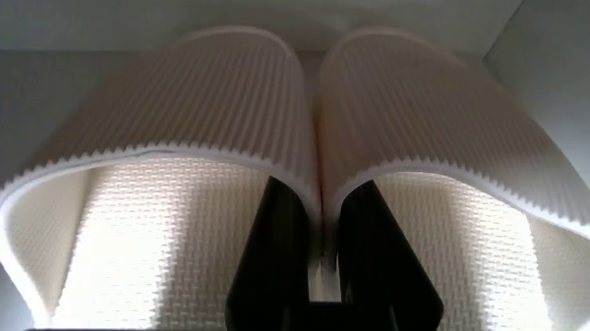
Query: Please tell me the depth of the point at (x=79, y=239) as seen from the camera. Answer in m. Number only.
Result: 0.157
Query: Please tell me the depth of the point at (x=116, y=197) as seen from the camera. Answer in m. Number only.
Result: 0.163
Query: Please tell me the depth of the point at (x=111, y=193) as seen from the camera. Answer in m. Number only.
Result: 0.162
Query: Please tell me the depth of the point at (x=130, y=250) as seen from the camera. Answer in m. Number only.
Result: 0.154
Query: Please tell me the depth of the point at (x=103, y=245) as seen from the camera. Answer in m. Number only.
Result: 0.156
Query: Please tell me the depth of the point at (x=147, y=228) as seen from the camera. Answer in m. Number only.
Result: 0.160
